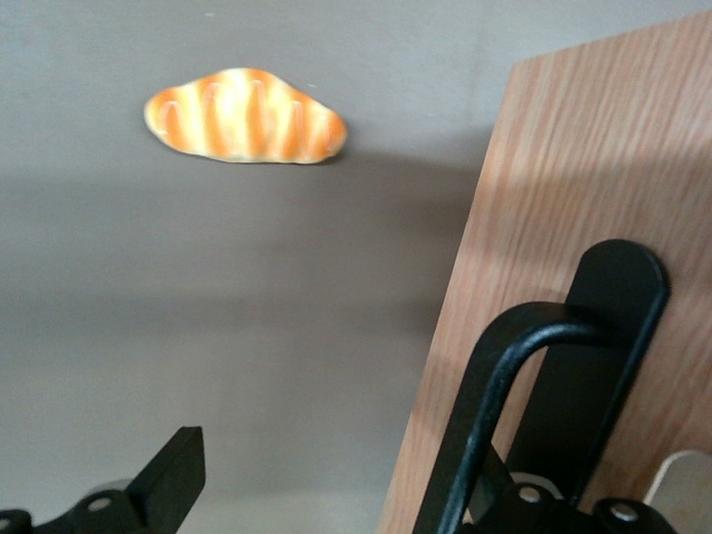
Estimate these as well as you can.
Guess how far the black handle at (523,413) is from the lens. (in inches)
6.2

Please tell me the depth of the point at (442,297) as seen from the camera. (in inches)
15.8

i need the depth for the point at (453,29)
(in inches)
13.0

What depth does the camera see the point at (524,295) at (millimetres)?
168

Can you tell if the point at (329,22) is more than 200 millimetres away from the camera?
yes

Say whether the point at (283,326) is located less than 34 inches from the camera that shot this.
yes

